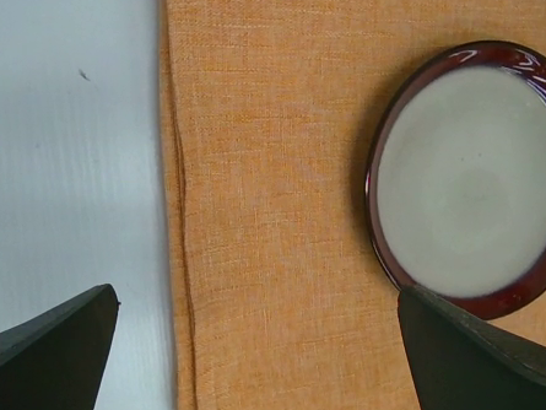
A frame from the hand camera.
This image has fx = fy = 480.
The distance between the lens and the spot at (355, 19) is 0.327 metres.
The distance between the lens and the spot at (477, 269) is 0.372 metres.
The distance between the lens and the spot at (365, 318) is 0.350 metres.
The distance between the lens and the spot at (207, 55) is 0.293 metres.
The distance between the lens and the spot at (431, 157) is 0.349 metres.
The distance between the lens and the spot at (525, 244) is 0.384 metres.
